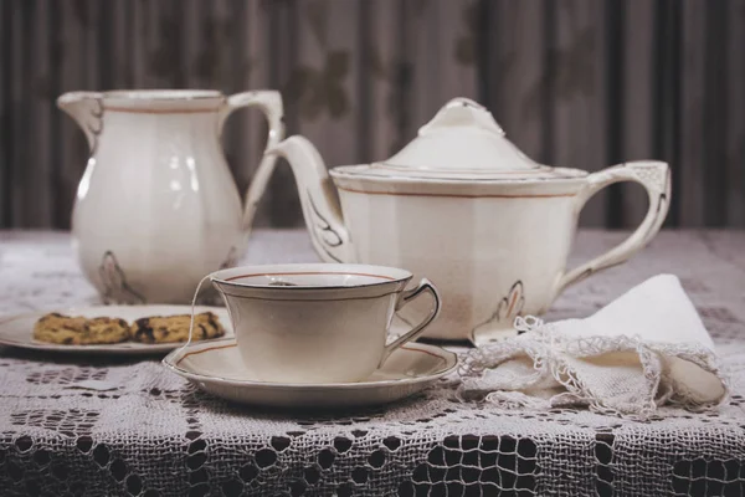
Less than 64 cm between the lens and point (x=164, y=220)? No
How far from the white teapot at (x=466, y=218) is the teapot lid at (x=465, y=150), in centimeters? Around 5.4 cm
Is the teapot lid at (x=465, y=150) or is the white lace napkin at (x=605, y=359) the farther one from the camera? The teapot lid
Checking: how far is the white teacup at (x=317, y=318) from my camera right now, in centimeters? Around 89.2 cm
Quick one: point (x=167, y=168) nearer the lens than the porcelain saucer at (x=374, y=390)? No
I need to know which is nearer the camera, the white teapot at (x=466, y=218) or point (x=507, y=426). Point (x=507, y=426)
